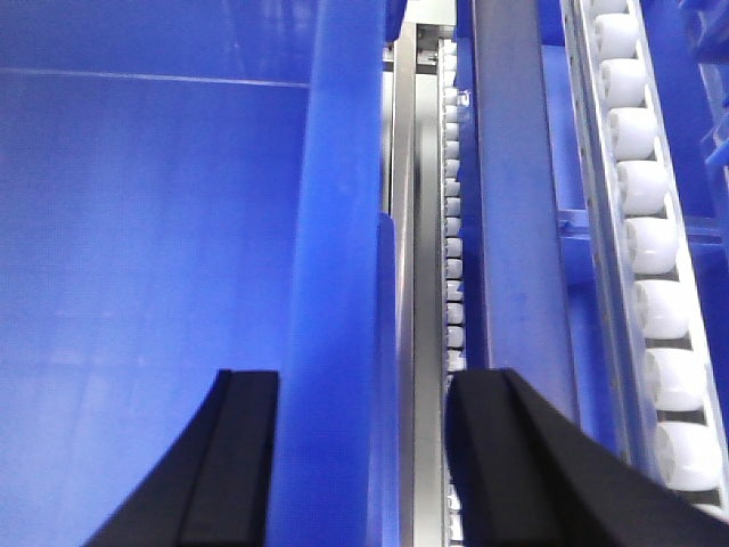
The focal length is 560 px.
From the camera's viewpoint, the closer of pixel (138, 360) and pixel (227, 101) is pixel (138, 360).
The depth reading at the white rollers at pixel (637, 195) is 30.3 centimetres.
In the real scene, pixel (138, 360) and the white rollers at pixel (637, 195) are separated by 26.4 centimetres, point to point.
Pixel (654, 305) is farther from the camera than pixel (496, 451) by 18.9 centimetres.
